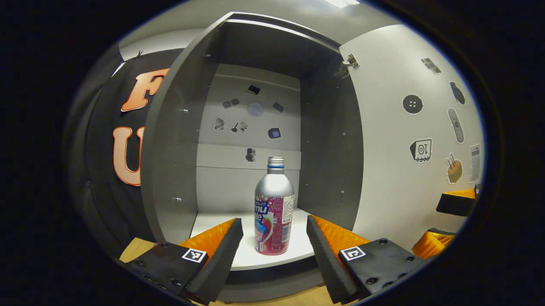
Comparing how far the spot at (198, 239) and the spot at (362, 195) are from the camera, the nearer is the spot at (198, 239).
Measured from the camera, the white shelf seen at (295, 254) is 18.3 centimetres away.
In this image, the depth of the open cabinet seen at (176, 140) is roughly 17.9 centimetres.
Straight-line distance, the spot at (346, 59) to the open cabinet seen at (176, 140): 44.6 centimetres.
